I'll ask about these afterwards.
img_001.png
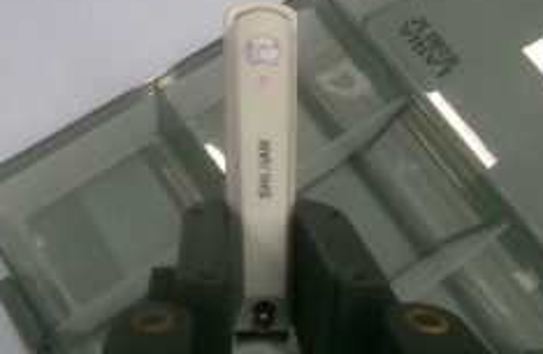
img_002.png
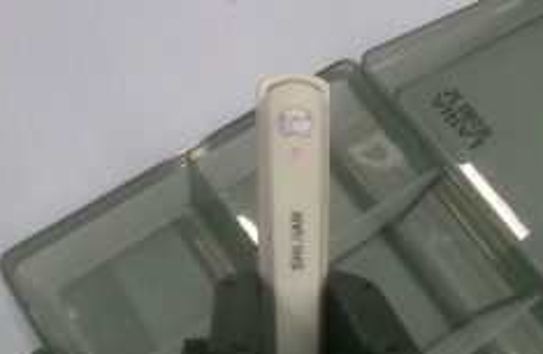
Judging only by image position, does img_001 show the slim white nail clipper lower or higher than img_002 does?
higher
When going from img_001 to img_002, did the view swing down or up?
up
